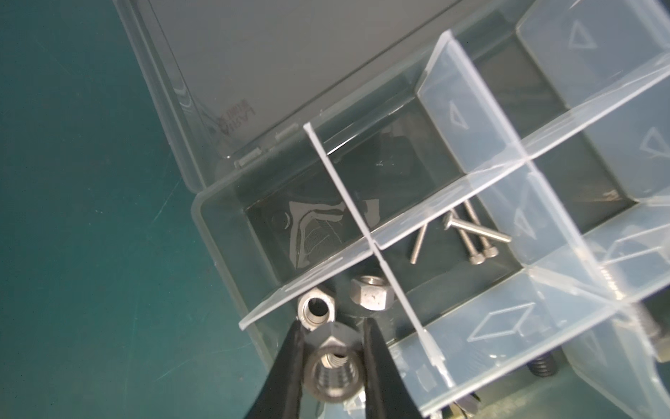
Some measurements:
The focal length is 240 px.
- How far does the camera sit from pixel (217,196)? Round it. Write numbers in words.
- five inches
- Give the pixel coordinates of a silver nut.
- (332,376)
